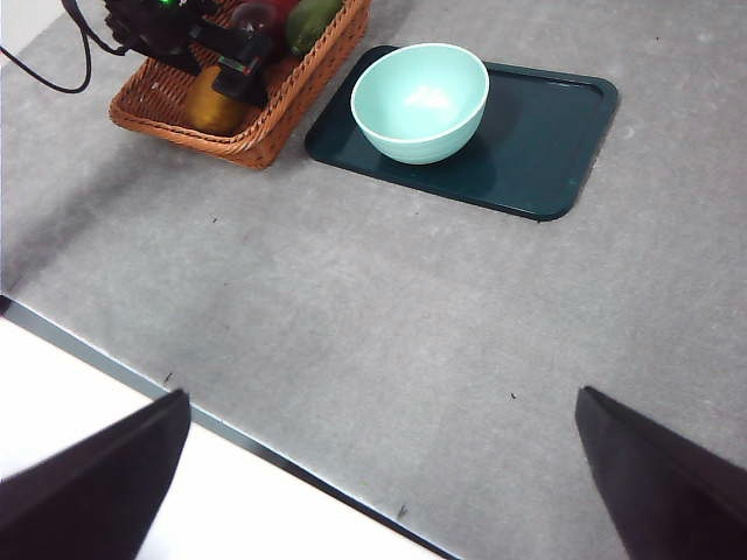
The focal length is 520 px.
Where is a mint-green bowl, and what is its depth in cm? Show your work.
Position in the image: (418, 99)
Edge pixels: (375, 147), (469, 52)
Size in the image = √((469 - 375)² + (147 - 52)²) = 134 px
Actual size ≈ 11.9 cm
Distance from the camera = focal length × actual size / size in the image = 520 × 11.9 / 134 = 46.2 cm
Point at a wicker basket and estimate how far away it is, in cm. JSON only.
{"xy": [148, 104], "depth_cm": 55.7}
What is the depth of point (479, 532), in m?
0.329
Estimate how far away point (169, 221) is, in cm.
51.8
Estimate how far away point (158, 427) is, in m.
0.107
